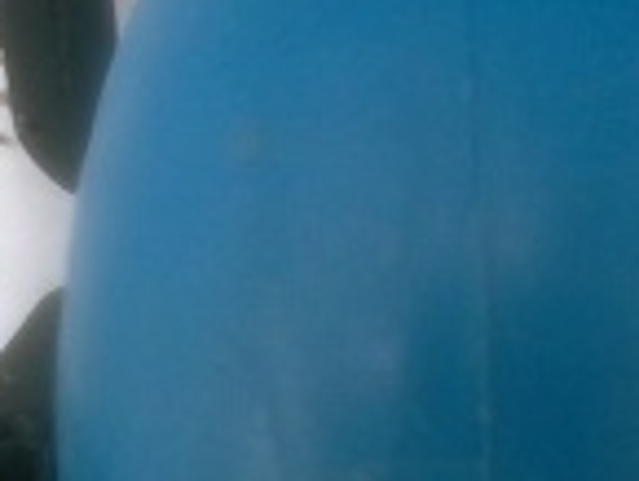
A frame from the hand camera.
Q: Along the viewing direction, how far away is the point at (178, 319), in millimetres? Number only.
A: 71
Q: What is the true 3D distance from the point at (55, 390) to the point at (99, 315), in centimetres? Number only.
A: 1.0
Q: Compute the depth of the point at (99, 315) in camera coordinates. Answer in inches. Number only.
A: 2.9
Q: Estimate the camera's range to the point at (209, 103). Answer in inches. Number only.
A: 2.9
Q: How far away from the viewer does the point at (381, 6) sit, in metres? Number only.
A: 0.072
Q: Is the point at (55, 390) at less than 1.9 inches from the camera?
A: Nope
